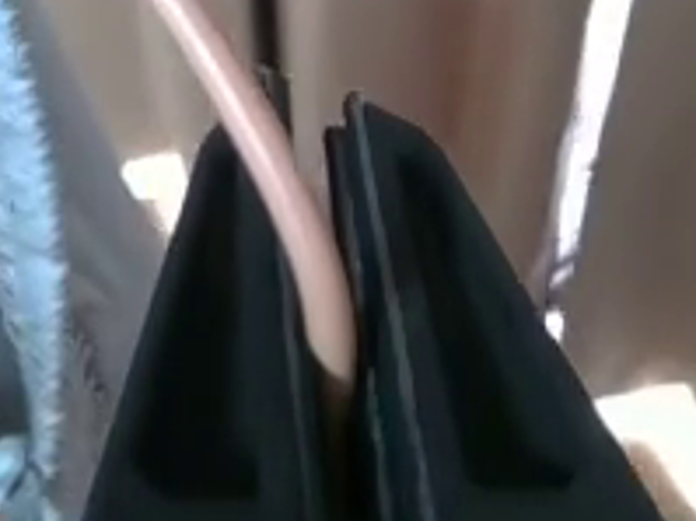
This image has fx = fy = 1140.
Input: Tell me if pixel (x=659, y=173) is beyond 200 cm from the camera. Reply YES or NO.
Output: NO.
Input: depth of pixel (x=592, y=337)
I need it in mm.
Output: Roughly 1107 mm.
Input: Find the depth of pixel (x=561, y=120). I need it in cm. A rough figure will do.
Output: Roughly 87 cm.
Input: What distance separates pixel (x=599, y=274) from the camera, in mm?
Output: Roughly 1012 mm.
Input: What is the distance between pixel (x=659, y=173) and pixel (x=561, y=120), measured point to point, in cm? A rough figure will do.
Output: Roughly 8 cm.
